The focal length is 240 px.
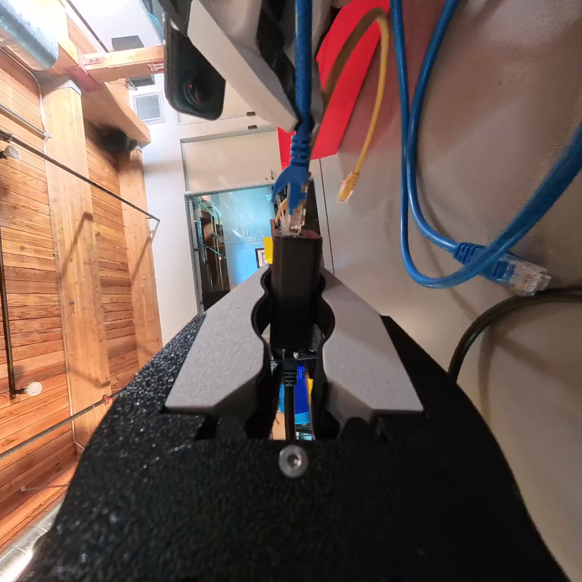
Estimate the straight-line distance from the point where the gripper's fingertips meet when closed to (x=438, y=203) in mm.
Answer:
116

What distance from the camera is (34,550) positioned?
1.572m

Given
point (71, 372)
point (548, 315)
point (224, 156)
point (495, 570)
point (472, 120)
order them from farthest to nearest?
point (224, 156)
point (71, 372)
point (472, 120)
point (548, 315)
point (495, 570)

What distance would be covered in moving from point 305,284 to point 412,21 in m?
0.221

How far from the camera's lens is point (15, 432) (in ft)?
7.350

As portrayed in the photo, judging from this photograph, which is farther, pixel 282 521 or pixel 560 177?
pixel 560 177

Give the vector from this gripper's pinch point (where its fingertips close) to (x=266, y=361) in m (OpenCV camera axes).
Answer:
(-0.008, 0.037, -0.076)

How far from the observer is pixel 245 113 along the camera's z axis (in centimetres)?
421.6

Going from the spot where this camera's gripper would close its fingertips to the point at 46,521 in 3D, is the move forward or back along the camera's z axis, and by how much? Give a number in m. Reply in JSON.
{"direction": "forward", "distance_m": 1.572}

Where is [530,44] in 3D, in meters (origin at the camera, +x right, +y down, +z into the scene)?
(0.098, -0.101, 0.101)

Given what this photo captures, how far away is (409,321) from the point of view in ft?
0.789

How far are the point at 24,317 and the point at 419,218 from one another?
3564mm

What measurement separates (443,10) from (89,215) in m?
3.783

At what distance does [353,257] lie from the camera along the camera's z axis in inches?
16.54

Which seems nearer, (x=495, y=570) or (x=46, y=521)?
(x=495, y=570)

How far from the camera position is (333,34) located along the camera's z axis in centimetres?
20.8

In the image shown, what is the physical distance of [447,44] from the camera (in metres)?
0.146

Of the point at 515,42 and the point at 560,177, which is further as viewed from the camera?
the point at 515,42

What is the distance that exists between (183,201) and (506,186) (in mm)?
4757

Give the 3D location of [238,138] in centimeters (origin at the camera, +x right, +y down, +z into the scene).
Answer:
(-92.1, -264.7, 425.3)

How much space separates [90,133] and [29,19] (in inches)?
72.05

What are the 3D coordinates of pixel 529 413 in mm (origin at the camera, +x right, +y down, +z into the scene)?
(118, 61, 121)

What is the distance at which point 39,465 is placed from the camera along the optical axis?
2.397 m

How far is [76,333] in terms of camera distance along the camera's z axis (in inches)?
110.65

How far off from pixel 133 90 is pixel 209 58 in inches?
235.49

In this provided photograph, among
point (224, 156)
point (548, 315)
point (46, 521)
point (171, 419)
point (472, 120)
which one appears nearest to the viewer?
point (171, 419)

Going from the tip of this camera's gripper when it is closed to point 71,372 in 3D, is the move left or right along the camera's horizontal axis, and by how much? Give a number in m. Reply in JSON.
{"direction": "left", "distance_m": 2.516}
